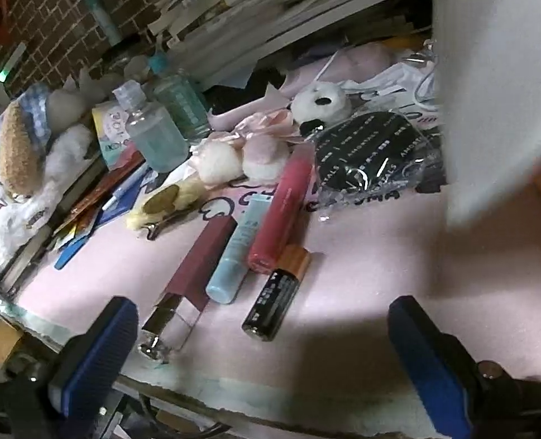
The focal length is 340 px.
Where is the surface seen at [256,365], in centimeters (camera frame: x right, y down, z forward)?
(-0.6, 6.5, 14.1)

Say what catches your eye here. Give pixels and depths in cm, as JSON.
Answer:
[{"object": "battery", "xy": [276, 293], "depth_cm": 15.4}, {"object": "pink worktop", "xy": [460, 273], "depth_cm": 12.6}, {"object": "red tube", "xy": [282, 206], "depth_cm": 19.5}, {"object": "dark red lipstick", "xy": [190, 279], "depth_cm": 17.7}, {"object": "pale blue tube", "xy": [240, 251], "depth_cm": 18.6}]

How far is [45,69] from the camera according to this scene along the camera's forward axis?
0.902 metres

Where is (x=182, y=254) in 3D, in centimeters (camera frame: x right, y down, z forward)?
(-6.1, 2.5, 23.2)

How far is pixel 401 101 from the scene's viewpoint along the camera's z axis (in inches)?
9.84

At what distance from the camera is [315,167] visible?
0.210m

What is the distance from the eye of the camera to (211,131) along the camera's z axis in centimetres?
38.8

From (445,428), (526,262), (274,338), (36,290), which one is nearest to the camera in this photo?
(445,428)

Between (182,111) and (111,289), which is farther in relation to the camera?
(182,111)

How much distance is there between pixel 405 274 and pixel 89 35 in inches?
40.06

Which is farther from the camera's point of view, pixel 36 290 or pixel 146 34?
pixel 146 34

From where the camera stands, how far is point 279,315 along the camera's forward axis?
15.1cm

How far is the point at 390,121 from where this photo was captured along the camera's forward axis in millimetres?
197

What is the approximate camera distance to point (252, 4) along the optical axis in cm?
33.8

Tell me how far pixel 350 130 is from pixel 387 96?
0.087 meters

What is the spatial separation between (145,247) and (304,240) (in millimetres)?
141

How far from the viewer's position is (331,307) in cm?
14.7

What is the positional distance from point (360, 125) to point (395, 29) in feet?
0.687
